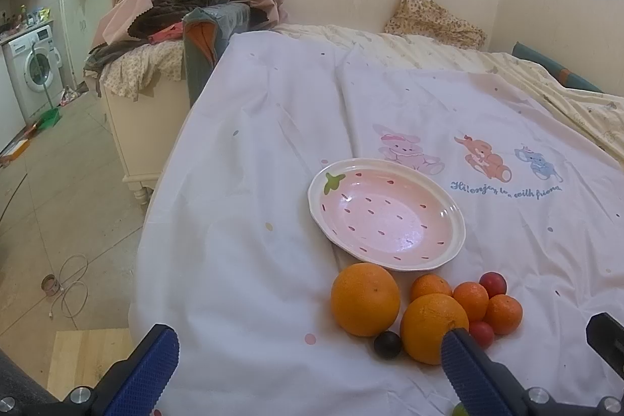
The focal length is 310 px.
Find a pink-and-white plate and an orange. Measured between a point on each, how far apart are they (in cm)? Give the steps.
Pink-and-white plate: at (381, 211), depth ≈ 39.2 cm
Orange: at (363, 302), depth ≈ 24.3 cm
Offset in the image plane ≈ 10.0 cm
Depth offset = 39.2 - 24.3 = 14.9 cm
Straight-line distance = √(offset in the image plane² + depth offset²) = √(10.0² + 14.9²) = 17.9 cm
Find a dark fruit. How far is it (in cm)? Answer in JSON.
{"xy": [386, 343], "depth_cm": 24.3}
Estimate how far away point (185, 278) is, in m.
0.275
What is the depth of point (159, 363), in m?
0.089
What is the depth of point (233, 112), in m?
0.455
